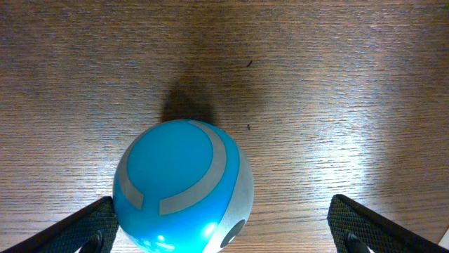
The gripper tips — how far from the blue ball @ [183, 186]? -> I'd put it at 26 millimetres.
